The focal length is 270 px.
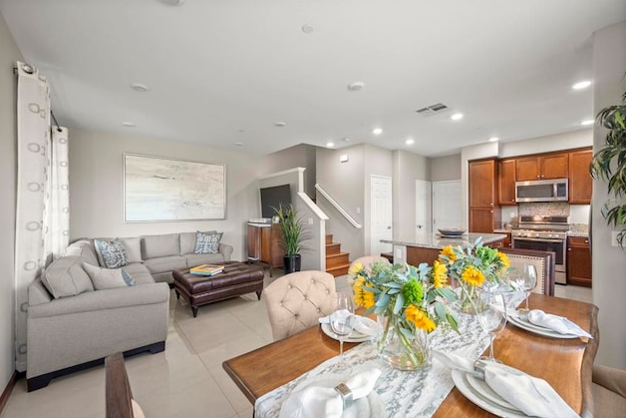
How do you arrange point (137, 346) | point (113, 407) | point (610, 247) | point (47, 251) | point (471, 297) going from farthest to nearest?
1. point (47, 251)
2. point (137, 346)
3. point (610, 247)
4. point (471, 297)
5. point (113, 407)

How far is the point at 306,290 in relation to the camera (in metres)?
1.62

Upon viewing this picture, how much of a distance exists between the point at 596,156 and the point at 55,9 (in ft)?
13.2

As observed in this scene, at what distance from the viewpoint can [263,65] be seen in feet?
8.58

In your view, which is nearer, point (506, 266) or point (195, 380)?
point (506, 266)

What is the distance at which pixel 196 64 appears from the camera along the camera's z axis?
2.59 meters

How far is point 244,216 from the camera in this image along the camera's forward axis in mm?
6577

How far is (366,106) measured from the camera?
3.61 meters

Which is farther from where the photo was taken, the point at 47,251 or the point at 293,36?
the point at 47,251

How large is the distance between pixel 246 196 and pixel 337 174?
2.27m

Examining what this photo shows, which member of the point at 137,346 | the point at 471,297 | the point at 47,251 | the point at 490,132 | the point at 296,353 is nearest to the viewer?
the point at 296,353

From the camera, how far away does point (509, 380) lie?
828mm

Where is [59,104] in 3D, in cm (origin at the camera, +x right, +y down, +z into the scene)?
(-329, -136, 352)

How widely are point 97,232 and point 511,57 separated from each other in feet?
20.8

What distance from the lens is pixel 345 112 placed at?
3.82 m

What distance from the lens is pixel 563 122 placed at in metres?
4.29

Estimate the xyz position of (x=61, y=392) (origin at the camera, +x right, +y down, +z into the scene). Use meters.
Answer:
(-1.85, 1.35, 1.99)

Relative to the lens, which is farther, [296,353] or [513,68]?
[513,68]

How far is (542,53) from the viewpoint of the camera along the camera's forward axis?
2.43 meters

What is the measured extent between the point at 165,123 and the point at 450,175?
636 centimetres

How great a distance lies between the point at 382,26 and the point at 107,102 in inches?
135

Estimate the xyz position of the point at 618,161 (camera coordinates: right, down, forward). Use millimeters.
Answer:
(2083, -326, 1853)

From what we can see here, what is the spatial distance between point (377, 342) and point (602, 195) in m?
2.28
